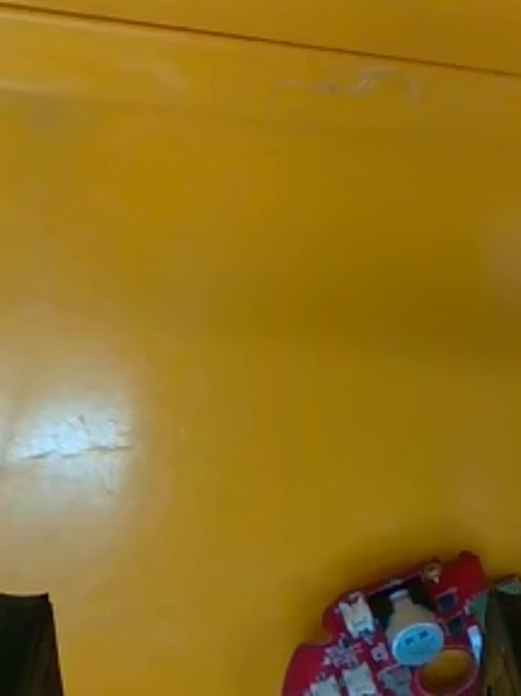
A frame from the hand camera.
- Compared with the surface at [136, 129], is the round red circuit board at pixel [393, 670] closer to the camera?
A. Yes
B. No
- B
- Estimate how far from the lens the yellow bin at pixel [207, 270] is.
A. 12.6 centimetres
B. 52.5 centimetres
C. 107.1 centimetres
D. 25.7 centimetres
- D
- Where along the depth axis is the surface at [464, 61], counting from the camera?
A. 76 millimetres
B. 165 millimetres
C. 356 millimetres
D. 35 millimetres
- B
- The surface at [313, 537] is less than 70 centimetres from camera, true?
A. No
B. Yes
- B
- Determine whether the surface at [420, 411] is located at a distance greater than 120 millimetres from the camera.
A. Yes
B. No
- A
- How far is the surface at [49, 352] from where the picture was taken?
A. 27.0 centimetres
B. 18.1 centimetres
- A
